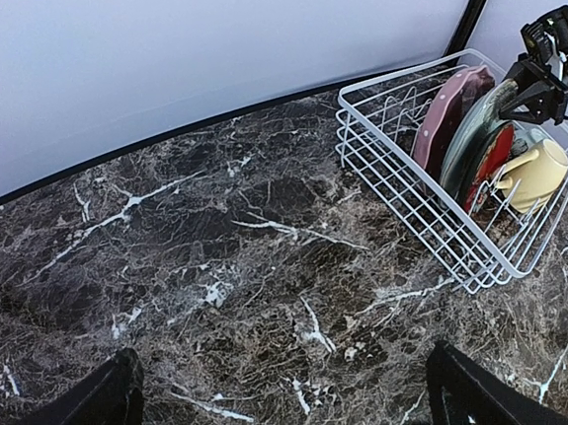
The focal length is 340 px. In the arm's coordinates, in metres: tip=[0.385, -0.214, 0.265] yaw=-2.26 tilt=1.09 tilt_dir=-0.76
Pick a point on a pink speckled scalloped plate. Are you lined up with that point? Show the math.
Pink speckled scalloped plate: at (471, 82)
Where the gripper would land, going straight down: (252, 402)
Offset right in the picture ≈ 0.247 m
Offset up in the picture ≈ 0.311 m
Picture right, in the arm's axes = (cos(yaw), sin(yaw)) = (cos(-2.26), sin(-2.26)) = (-0.636, -0.772)
Picture up, in the arm's axes = (-sin(yaw), cos(yaw)) = (0.772, -0.636)
Move = offset right · picture right + offset up · picture up = 0.247 · (-0.636, -0.772) + 0.311 · (0.772, -0.636) = (0.083, -0.388) m
Goal = tip + move = (0.385, -0.214) + (0.083, -0.388) = (0.468, -0.602) m
Length of the move = √(0.083² + (-0.388)²) = 0.397 m
Lined up (within 0.02 m)? 0.397 ≥ 0.02, so no
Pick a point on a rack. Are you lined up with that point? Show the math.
Rack: at (491, 247)
Where the gripper would land, going straight down: (252, 402)
Offset right in the picture ≈ 0.225 m
Offset up in the picture ≈ 0.118 m
Picture right, in the arm's axes = (cos(yaw), sin(yaw)) = (cos(-2.26), sin(-2.26)) = (-0.636, -0.772)
Picture up, in the arm's axes = (-sin(yaw), cos(yaw)) = (0.772, -0.636)
Move = offset right · picture right + offset up · picture up = 0.225 · (-0.636, -0.772) + 0.118 · (0.772, -0.636) = (-0.052, -0.249) m
Goal = tip + move = (0.385, -0.214) + (-0.052, -0.249) = (0.333, -0.463) m
Length of the move = √((-0.052)² + (-0.249)²) = 0.254 m
Lined up (within 0.02 m)? 0.254 ≥ 0.02, so no
